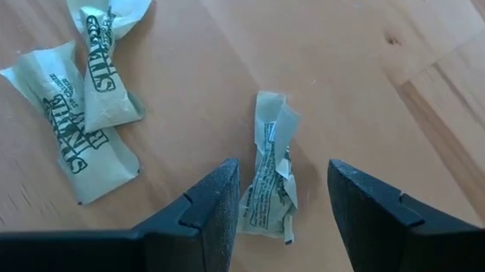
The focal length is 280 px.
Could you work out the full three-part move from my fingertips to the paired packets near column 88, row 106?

Shift 3 inches left, 1 inch up and 0 inches forward.

